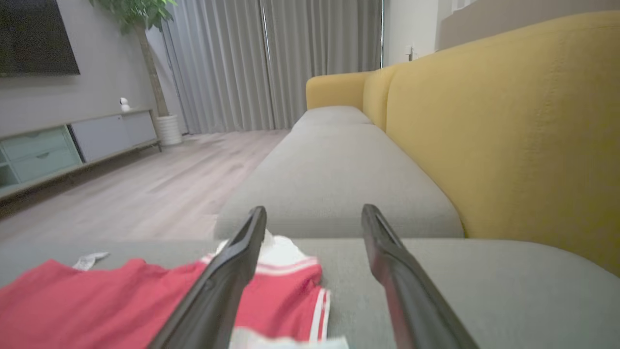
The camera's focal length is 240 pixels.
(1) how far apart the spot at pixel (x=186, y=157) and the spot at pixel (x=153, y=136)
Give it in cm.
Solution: 61 cm
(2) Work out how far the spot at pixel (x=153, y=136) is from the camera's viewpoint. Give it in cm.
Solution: 261 cm
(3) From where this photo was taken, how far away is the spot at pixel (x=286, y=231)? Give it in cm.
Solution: 50 cm
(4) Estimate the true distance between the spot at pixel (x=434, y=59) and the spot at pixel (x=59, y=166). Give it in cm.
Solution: 246 cm
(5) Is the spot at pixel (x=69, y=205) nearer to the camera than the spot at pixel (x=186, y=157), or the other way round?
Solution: the spot at pixel (x=69, y=205)
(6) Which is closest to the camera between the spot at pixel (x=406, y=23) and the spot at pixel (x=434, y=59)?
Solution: the spot at pixel (x=434, y=59)
